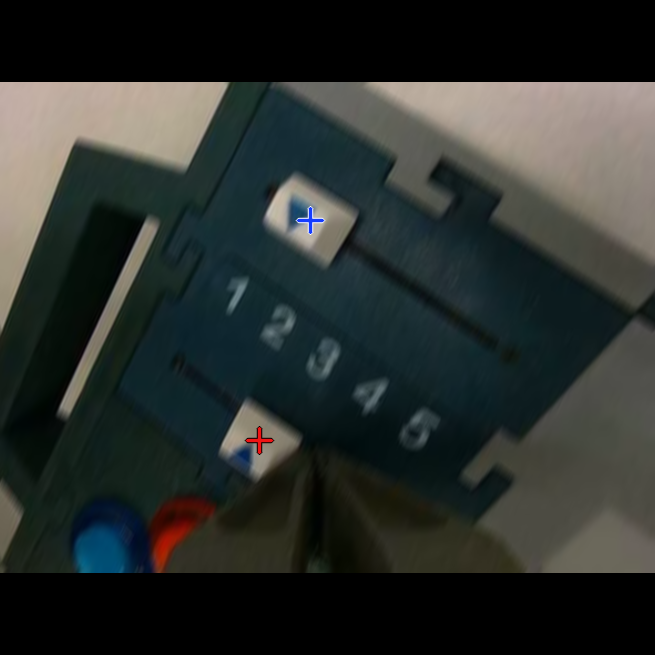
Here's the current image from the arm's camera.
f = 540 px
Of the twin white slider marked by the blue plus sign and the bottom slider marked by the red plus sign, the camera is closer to the twin white slider.
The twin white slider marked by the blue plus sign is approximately 0.02 metres in width.
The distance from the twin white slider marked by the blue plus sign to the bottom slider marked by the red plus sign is 0.06 metres.
